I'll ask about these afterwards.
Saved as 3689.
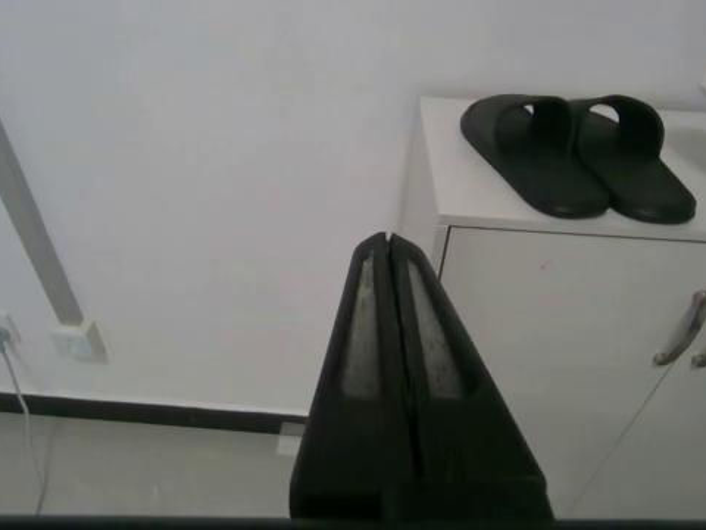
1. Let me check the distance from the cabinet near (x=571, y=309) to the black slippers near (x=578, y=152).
Looks like 12.9 cm.
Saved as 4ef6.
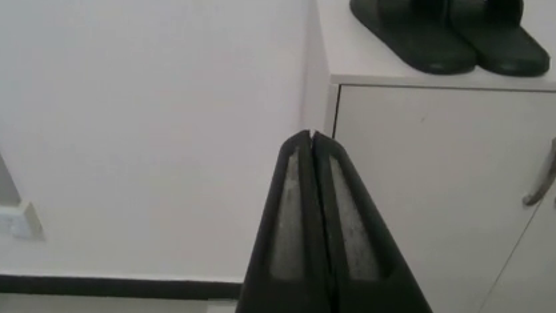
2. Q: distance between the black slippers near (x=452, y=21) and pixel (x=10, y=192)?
I'd say 73.3 cm.
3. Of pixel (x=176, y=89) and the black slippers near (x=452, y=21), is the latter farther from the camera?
No
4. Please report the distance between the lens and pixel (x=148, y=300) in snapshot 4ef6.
It's about 91.8 cm away.
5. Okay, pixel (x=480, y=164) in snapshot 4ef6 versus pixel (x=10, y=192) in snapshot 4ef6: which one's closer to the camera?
The closer one is pixel (x=480, y=164) in snapshot 4ef6.
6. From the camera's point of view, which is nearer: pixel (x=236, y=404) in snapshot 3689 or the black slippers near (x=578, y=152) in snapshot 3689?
The black slippers near (x=578, y=152) in snapshot 3689 is closer to the camera.
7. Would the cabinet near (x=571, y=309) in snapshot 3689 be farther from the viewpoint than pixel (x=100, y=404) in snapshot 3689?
No
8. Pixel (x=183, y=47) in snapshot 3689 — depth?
About 50.5 cm.
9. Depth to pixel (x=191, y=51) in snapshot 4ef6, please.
It's 59.5 cm away.
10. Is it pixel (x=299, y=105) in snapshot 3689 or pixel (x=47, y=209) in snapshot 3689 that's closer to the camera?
It looks like pixel (x=299, y=105) in snapshot 3689 is nearer.
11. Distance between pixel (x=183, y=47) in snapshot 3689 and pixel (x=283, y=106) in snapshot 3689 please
Around 12.0 cm, point to point.
